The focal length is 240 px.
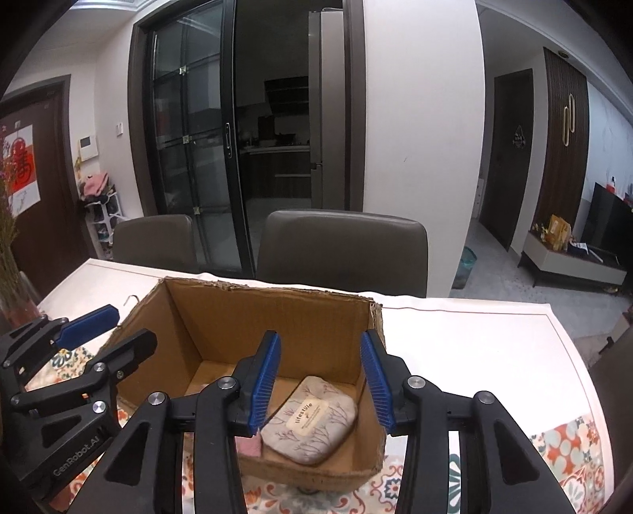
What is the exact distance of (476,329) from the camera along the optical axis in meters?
0.35

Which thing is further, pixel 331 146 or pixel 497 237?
pixel 497 237

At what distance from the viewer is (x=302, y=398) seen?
245 mm

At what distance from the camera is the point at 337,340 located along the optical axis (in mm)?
234

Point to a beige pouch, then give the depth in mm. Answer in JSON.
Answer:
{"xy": [311, 425], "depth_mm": 210}

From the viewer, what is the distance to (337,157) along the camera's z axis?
123.4cm

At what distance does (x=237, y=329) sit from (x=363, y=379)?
0.476 feet

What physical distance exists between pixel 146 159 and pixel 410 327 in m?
1.88

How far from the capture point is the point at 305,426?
21.0cm

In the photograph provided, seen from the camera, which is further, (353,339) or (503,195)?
(503,195)

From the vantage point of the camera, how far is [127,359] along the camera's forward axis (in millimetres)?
93

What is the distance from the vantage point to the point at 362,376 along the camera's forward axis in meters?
0.24

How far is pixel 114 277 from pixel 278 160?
2853mm

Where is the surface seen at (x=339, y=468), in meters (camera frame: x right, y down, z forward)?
(0.019, 0.198, 0.187)

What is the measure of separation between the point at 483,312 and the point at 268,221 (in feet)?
1.59

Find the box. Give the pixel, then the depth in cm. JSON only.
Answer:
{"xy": [273, 316], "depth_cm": 22.9}

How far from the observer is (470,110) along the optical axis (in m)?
0.79

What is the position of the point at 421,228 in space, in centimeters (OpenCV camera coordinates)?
(20.8, -9.1, 46.9)
